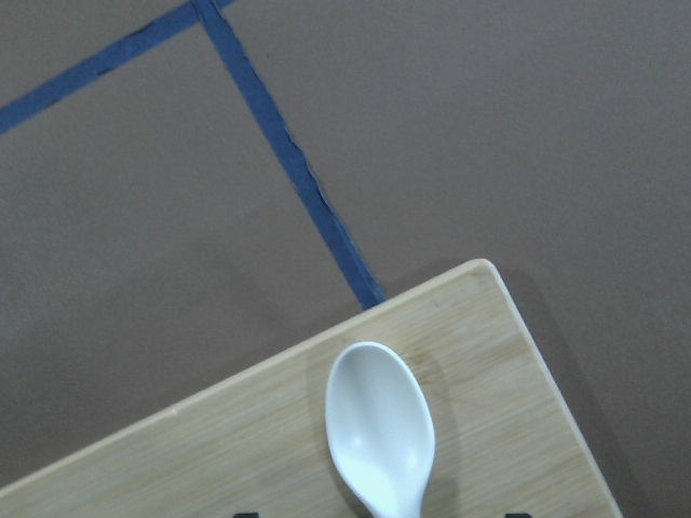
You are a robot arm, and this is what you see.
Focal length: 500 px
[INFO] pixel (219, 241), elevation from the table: 0 cm.
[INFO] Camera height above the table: 19 cm.
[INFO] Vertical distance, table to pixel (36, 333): 0 cm.
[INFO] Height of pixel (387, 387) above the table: 3 cm.
